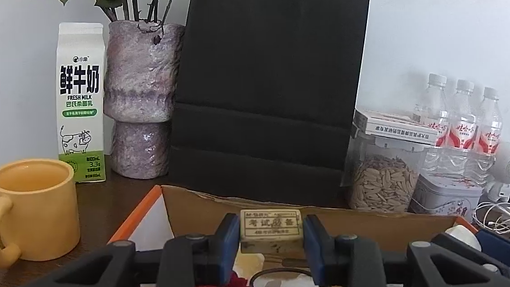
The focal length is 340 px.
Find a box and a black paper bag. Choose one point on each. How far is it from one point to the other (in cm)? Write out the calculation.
Box: pixel (80, 47), depth ~ 39.8 cm
Black paper bag: pixel (265, 97), depth ~ 46.3 cm
Difference in the image plane ~ 26.5 cm
Depth difference = 46.3 - 39.8 = 6.5 cm
Straight-line distance = sqrt(difference in the image plane**2 + depth difference**2) = sqrt(26.5**2 + 6.5**2) = 27.3 cm
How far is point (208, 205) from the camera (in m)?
0.323
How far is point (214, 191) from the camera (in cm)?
49.4
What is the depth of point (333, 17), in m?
0.434
